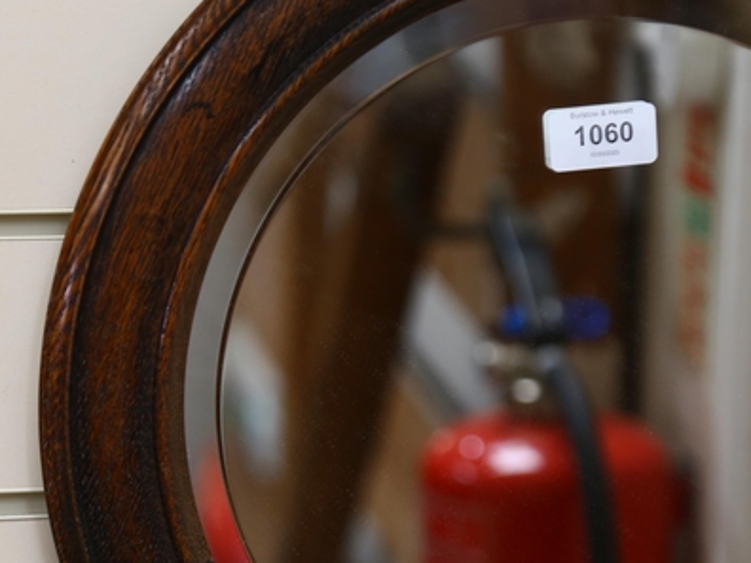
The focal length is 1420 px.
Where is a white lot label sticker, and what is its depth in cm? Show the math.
Pixel: (600, 137)
Opposite edges: (545, 143), (655, 129)
Span in pixels = √((655 − 545)² + (143 − 129)²) = 111 px
True span ≈ 5.1 cm
Distance = focal length × true span / span in pixels = 1420 × 5.1 / 111 = 65.2 cm
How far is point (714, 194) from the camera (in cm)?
66.0
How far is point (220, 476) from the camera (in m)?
0.662
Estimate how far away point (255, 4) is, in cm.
63.5
